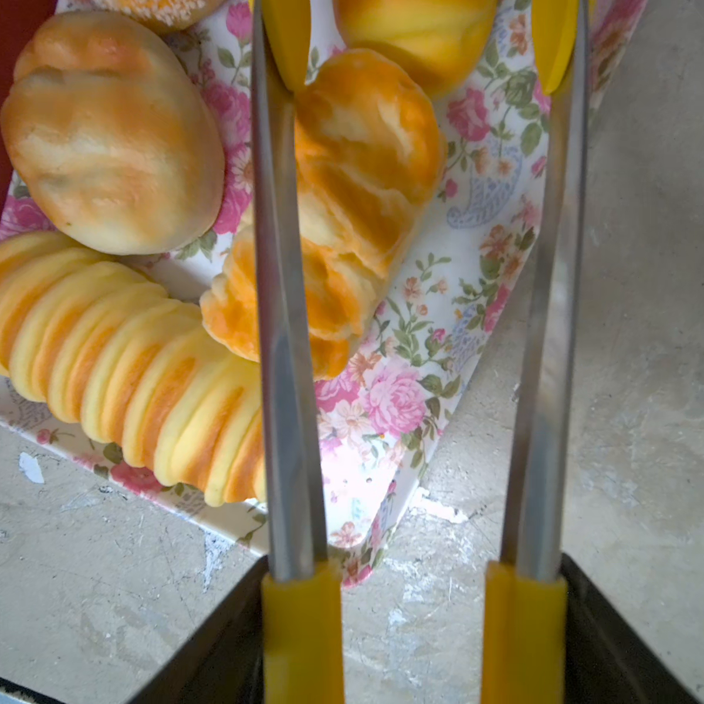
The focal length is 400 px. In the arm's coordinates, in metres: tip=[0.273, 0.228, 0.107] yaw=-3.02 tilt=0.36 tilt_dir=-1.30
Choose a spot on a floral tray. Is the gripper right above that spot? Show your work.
Floral tray: pixel (484, 189)
Spot straight below the gripper: (423, 449)
Error right in the picture: about 0.025 m
Error up in the picture: about 0.107 m
Picture right, in the arm's axes = (cos(yaw), sin(yaw)) = (cos(-3.02), sin(-3.02)) = (-0.993, -0.121)
Picture up, in the arm's axes = (-sin(yaw), cos(yaw)) = (0.121, -0.993)
Move = error right * picture right + error up * picture up = 0.025 * (-0.993, -0.121) + 0.107 * (0.121, -0.993) = (-0.012, -0.109) m
New position = tip + move = (0.273, 0.228) + (-0.012, -0.109) = (0.261, 0.119) m
Length of the move = sqrt((-0.012)^2 + (-0.109)^2) = 0.110 m
Lined up (within 0.02 m)? 0.110 >= 0.02, so no
